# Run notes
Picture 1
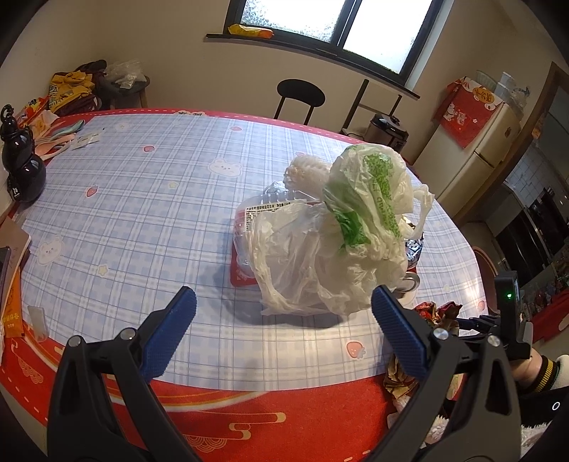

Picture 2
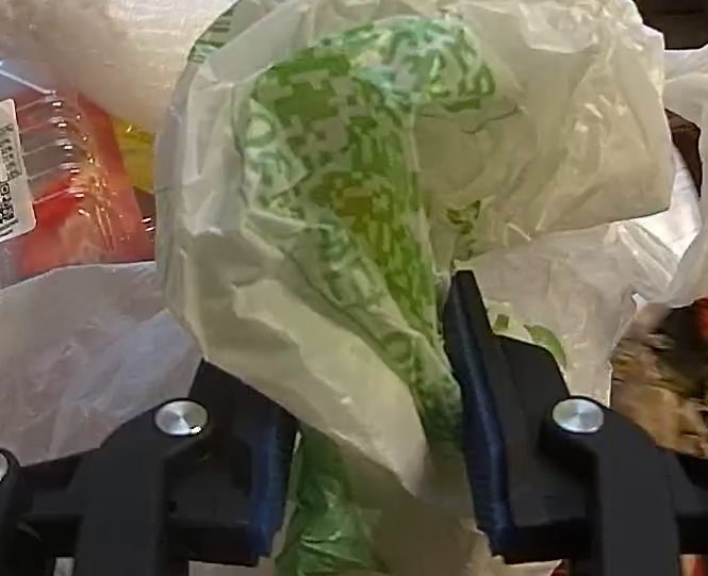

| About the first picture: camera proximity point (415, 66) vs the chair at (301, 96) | chair at (301, 96) |
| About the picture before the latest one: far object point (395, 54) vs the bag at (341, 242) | point (395, 54) |
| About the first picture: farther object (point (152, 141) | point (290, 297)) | point (152, 141) |
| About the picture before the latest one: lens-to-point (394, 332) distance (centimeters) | 8.0 |
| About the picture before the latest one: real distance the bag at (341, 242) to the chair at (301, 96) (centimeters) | 101.0 |
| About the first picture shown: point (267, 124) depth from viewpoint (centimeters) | 56.3 |
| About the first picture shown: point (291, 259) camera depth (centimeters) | 21.2 |
